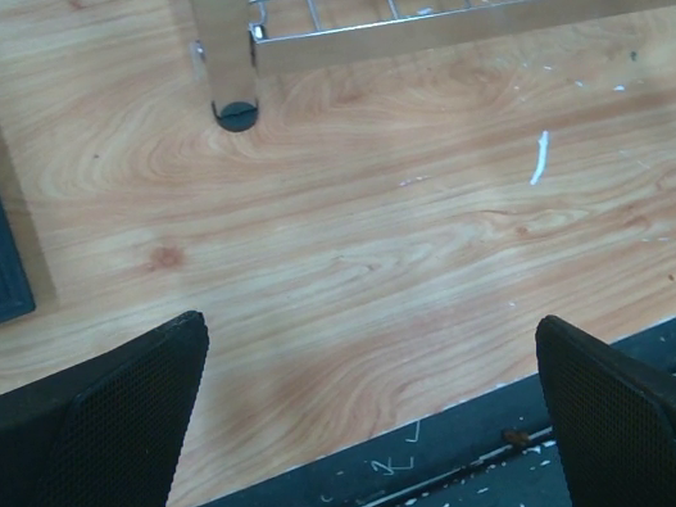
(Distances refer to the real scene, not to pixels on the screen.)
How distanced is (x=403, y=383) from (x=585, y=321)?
107mm

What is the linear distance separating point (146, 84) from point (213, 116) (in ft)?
0.121

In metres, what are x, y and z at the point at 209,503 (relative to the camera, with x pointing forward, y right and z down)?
(0.261, -0.060, 0.117)

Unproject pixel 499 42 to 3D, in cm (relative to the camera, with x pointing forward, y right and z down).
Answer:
(31.6, 9.4, -12.2)

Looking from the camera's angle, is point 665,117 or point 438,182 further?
point 665,117

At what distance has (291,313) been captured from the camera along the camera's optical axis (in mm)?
276

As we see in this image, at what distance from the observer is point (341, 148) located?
0.964 feet

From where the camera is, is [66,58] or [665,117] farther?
[665,117]

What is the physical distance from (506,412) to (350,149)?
16.1cm

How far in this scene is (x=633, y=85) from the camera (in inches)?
12.69

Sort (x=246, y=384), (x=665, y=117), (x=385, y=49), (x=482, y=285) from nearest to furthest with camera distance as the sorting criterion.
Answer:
(x=385, y=49) → (x=246, y=384) → (x=482, y=285) → (x=665, y=117)

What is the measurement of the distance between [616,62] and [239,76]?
229 millimetres

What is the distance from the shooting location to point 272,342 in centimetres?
27.2

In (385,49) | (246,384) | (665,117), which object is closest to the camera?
(385,49)

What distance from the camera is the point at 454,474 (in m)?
0.281

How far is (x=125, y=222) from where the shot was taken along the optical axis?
10.80 inches

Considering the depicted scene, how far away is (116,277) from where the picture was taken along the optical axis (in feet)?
0.883

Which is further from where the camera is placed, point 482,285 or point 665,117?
point 665,117

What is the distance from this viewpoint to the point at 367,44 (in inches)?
9.41

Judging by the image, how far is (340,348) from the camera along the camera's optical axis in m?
0.276

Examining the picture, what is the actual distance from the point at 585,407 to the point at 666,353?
9.00 inches

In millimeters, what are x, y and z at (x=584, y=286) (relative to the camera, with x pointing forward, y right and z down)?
(297, 136, 18)

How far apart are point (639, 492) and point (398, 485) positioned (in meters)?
0.212
